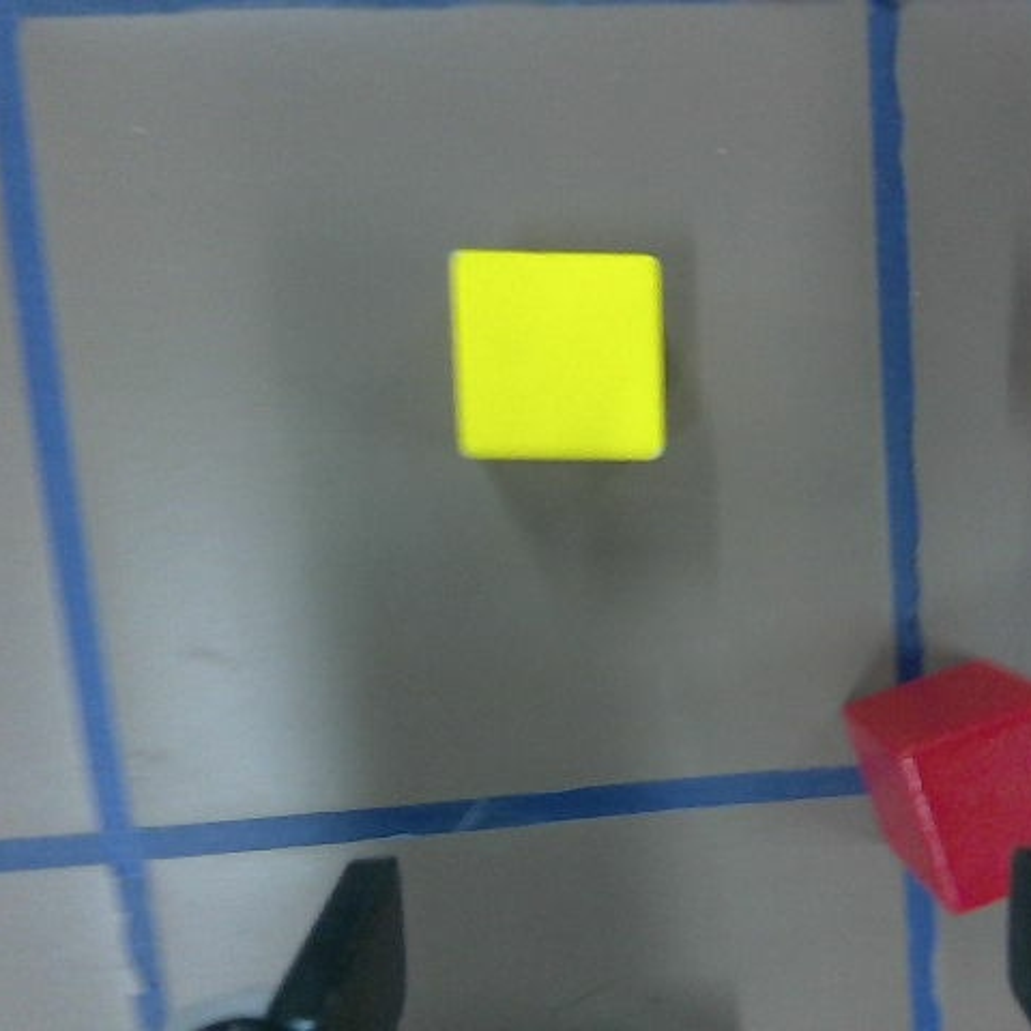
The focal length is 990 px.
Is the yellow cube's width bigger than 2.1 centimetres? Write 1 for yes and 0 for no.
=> 1
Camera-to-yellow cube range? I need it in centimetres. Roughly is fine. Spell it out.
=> Twenty-five centimetres.
